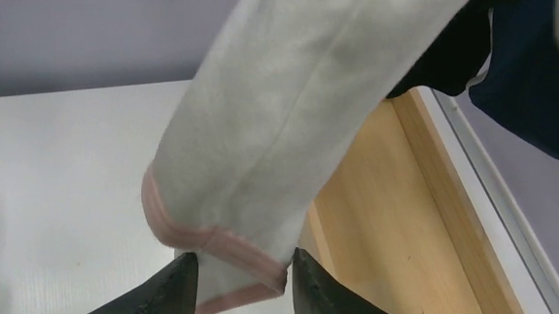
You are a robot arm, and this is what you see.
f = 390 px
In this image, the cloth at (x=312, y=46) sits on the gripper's right.
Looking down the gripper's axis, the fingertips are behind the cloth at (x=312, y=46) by 3.4 cm.
